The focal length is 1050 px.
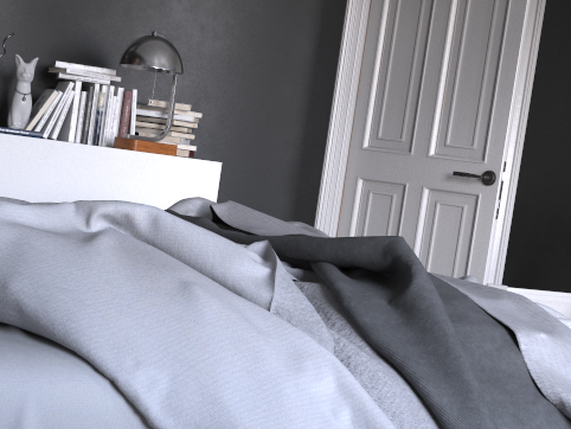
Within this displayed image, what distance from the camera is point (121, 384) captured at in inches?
65.7

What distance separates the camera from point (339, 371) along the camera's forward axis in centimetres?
183

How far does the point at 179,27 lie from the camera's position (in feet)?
18.8

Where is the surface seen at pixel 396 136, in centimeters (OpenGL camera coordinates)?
(62, 44, -606)

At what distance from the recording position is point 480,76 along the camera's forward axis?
18.6 ft

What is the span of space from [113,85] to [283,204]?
124 cm

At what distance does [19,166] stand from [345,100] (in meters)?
2.21

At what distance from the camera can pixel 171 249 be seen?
204cm

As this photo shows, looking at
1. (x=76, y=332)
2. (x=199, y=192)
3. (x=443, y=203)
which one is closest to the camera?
(x=76, y=332)

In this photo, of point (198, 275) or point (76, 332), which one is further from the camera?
point (198, 275)

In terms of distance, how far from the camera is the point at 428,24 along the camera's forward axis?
19.5 ft

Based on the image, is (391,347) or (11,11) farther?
(11,11)

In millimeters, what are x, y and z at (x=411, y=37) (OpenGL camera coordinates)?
(702, 997, -6023)

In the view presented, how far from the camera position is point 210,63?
582 cm

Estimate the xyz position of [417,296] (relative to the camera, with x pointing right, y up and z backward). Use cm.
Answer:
(25, -16, -204)

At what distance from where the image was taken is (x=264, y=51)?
5.97 metres

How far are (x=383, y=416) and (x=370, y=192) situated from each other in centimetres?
440

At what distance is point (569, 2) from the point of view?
6.91 metres

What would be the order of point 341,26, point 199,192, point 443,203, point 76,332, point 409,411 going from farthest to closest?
point 341,26, point 443,203, point 199,192, point 409,411, point 76,332

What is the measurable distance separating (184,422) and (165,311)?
20cm

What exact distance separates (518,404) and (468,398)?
134 mm

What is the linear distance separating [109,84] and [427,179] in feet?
5.98

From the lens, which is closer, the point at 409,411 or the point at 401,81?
the point at 409,411
